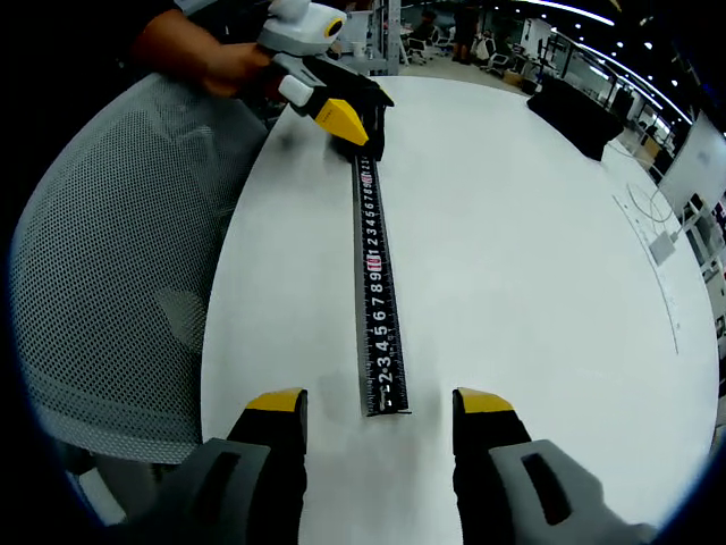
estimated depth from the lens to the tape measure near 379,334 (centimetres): 14.5
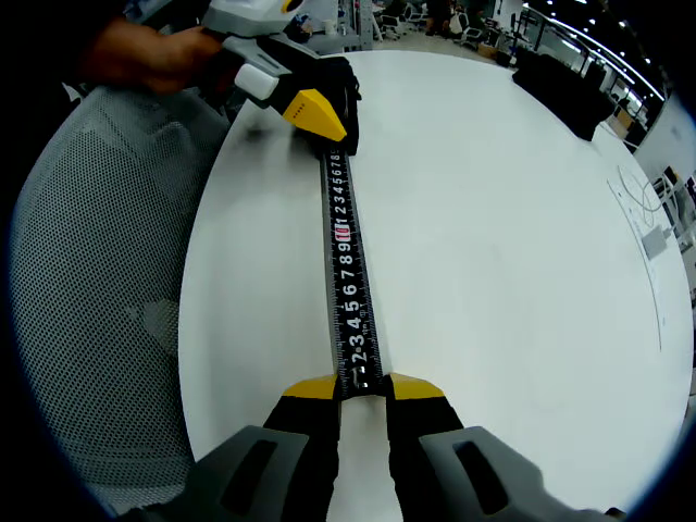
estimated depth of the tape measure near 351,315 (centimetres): 12.6
